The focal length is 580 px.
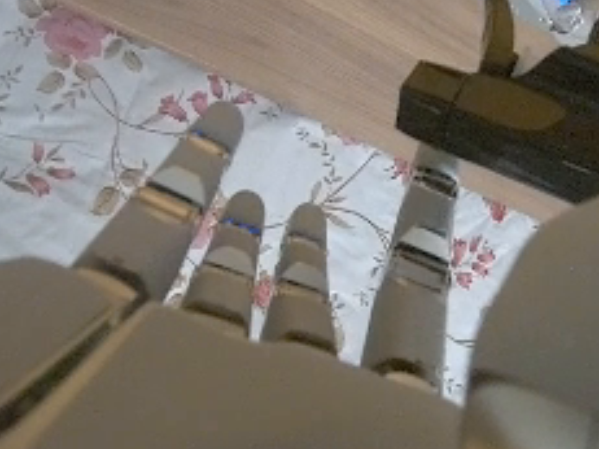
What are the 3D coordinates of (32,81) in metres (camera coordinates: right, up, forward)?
(-0.249, 0.126, 0.578)

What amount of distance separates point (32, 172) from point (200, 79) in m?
0.177

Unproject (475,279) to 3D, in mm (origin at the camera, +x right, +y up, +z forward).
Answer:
(200, -56, 626)

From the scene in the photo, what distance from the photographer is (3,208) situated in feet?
1.807

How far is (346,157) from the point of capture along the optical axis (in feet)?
2.041

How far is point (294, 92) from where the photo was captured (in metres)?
0.576

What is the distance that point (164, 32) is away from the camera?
0.559m

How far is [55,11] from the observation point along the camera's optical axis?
592 mm

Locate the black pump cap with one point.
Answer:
[545,115]

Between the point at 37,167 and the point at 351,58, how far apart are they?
1.001 feet

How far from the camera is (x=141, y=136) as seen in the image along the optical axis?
58.5cm

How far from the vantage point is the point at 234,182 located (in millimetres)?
592

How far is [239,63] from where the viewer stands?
0.563m
